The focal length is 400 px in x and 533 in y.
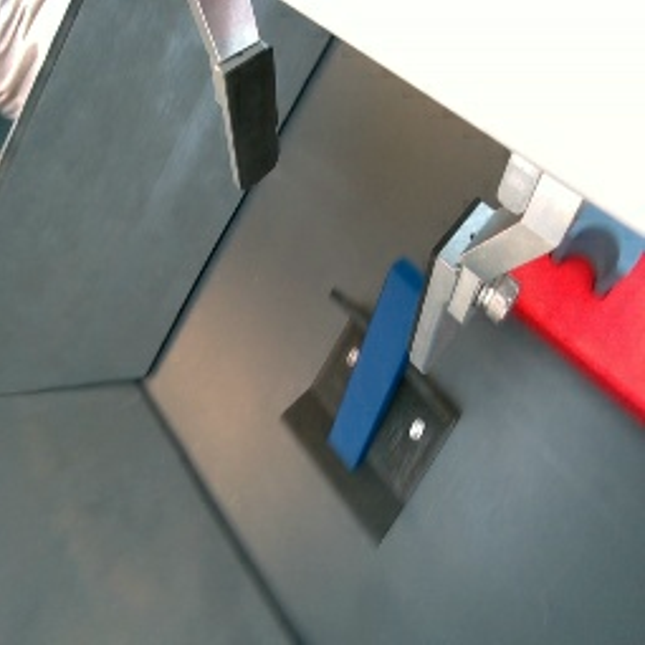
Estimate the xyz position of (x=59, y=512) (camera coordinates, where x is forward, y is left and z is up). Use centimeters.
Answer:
(39.1, 26.6, -14.4)

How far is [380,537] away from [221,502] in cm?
18.7

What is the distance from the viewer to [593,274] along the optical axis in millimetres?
274

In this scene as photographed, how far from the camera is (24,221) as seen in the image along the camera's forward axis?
1.325 feet

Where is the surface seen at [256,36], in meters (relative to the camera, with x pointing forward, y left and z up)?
(0.139, 0.024, 0.077)

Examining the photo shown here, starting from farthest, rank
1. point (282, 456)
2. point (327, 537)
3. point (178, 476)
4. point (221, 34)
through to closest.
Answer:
1. point (178, 476)
2. point (282, 456)
3. point (327, 537)
4. point (221, 34)

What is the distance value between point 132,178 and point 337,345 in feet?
0.844

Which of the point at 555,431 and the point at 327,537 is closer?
the point at 555,431

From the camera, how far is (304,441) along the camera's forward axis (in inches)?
14.07

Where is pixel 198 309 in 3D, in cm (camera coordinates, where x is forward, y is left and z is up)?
(46.1, 14.6, 1.1)

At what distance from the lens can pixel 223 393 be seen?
436mm

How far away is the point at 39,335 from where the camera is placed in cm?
43.7

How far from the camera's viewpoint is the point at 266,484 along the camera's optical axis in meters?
0.406

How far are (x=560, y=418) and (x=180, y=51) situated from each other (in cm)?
43.4

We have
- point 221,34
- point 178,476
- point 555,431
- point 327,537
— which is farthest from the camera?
point 178,476

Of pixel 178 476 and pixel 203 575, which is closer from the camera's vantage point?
pixel 203 575

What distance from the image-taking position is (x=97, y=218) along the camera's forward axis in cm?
41.9

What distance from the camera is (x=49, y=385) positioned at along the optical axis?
1.491 feet

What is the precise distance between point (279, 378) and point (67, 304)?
250 mm

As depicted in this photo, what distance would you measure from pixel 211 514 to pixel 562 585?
323 mm

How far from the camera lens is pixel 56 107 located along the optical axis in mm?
385

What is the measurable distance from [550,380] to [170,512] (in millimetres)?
373
